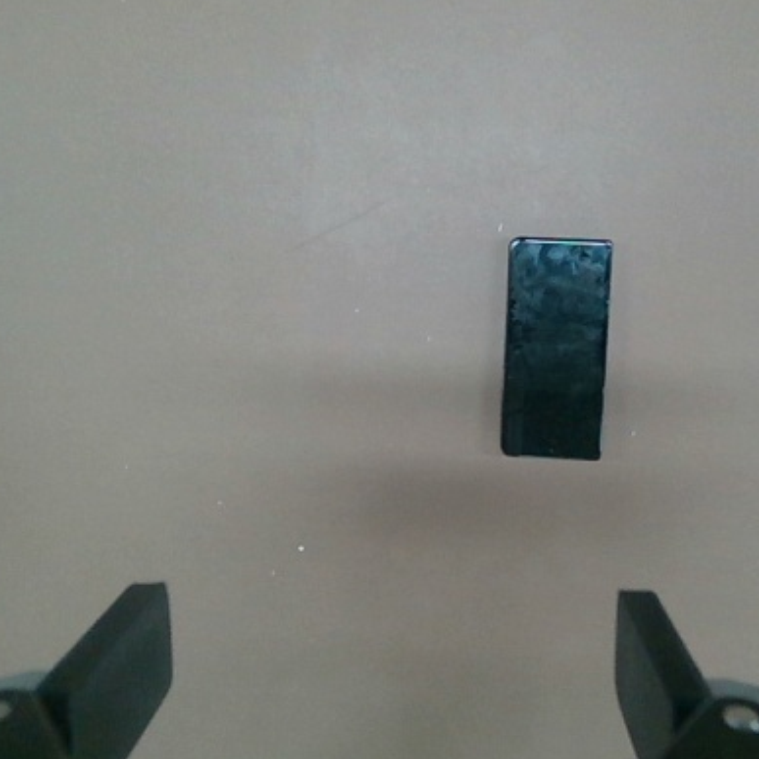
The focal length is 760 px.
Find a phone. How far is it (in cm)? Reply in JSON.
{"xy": [556, 277], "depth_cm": 53.3}
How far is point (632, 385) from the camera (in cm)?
54.7
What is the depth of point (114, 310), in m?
0.546
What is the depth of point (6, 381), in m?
0.552
